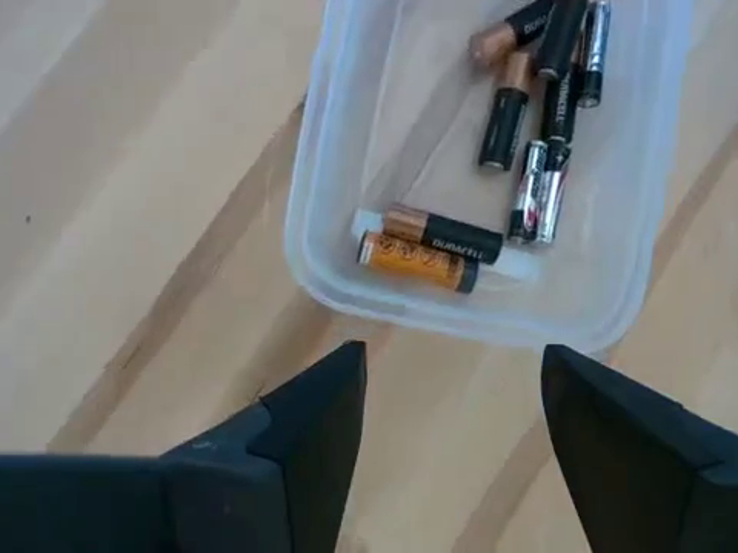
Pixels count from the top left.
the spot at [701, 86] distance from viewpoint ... 0.214 meters.
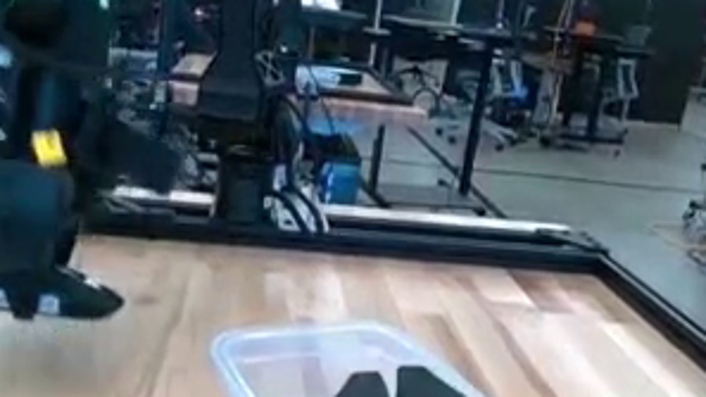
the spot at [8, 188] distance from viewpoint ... 0.401 meters.
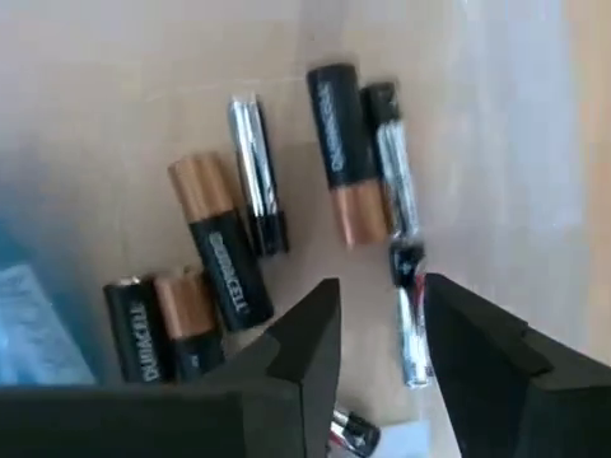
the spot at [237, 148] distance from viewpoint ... 0.117 meters.
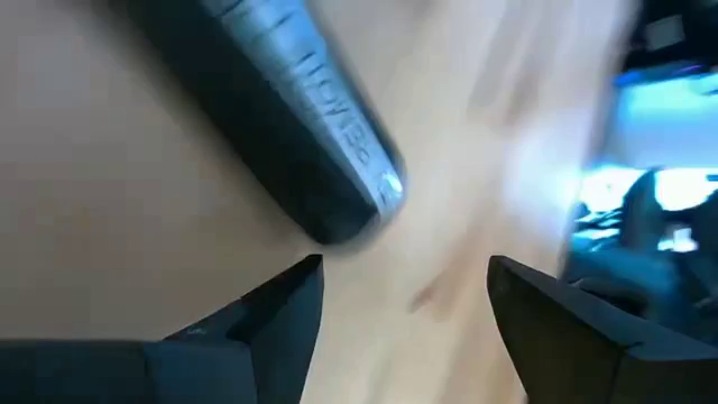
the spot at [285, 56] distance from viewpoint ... 0.086 meters.
